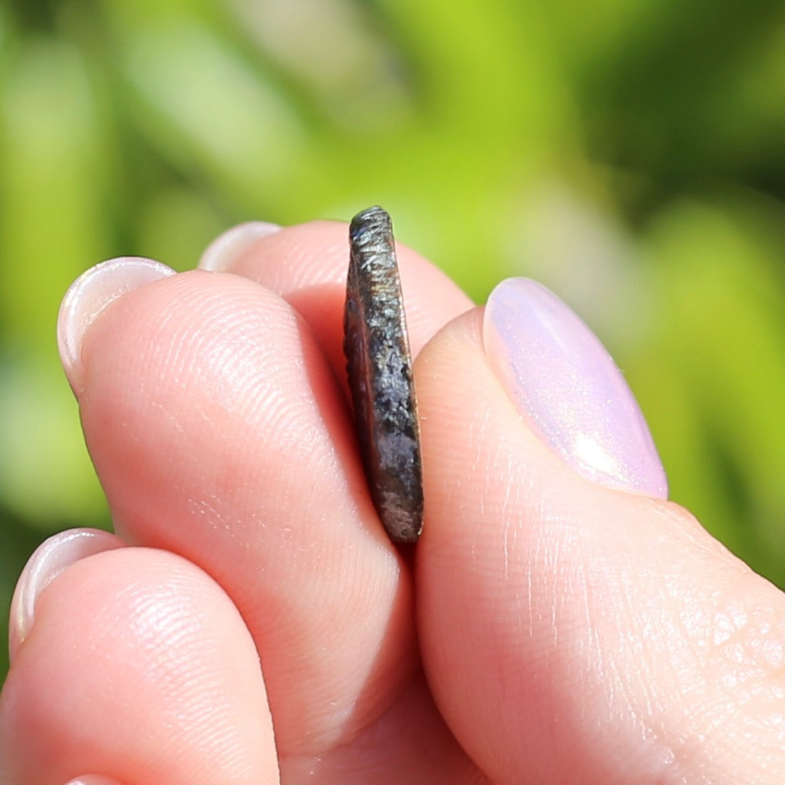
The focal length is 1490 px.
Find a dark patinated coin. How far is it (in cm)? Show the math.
Pixel: (381, 377)
Opposite edges: (365, 209), (400, 541)
Size in pixels = sqrt((400 - 365)^2 + (541 - 209)^2) = 334 px
Actual size ≈ 1.8 cm
Depth = focal length * actual size / size in pixels = 1490 * 1.8 / 334 = 8.0 cm
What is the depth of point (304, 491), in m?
0.084
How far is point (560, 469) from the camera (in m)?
0.085
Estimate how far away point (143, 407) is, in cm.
8.3
